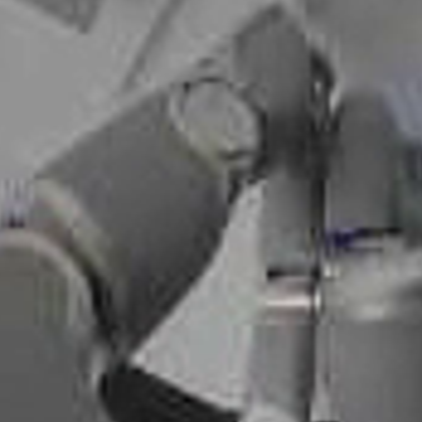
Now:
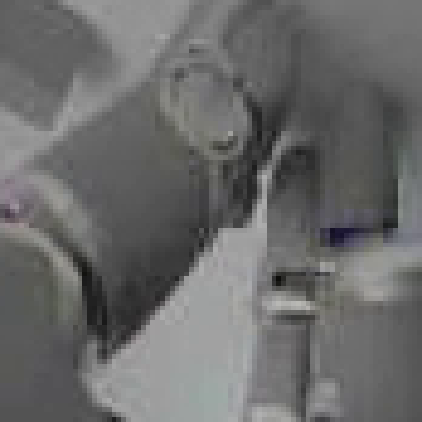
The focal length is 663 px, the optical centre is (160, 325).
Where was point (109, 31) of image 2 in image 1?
out of view
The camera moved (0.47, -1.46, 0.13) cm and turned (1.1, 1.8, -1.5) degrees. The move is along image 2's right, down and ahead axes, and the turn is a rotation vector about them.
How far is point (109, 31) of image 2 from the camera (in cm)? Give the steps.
Same point in image 1: out of view, so can't triangulate
Depth ~ 12.7 cm
